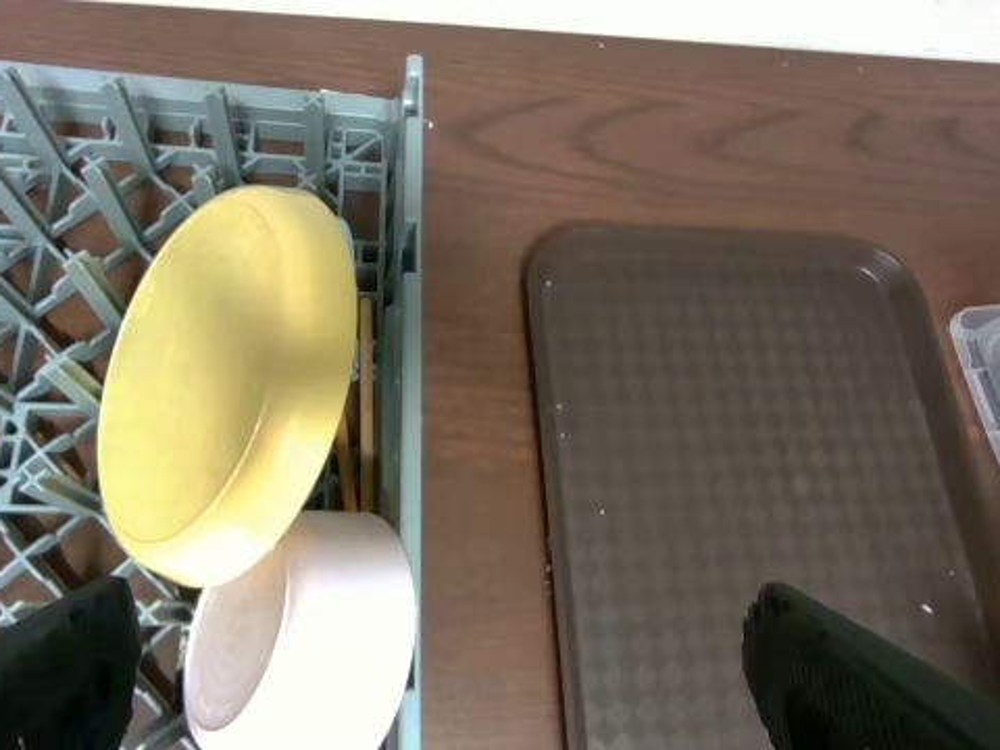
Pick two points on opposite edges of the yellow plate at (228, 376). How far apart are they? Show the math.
Physical size ~ 16.3 cm
Edges: (164, 573), (291, 189)
Size in the image = sqrt((291 - 164)**2 + (573 - 189)**2) = 404 px
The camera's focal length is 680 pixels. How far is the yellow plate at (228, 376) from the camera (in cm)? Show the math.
Depth = focal length * physical size / size in the image = 680 * 16.3 / 404 = 27.4 cm
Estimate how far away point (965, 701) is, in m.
0.062
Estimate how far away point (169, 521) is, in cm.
26.5
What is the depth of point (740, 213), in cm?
50.4
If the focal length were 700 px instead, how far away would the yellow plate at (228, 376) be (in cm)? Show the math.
Depth = focal length * physical size / size in the image = 700 * 16.3 / 404 = 28.2 cm
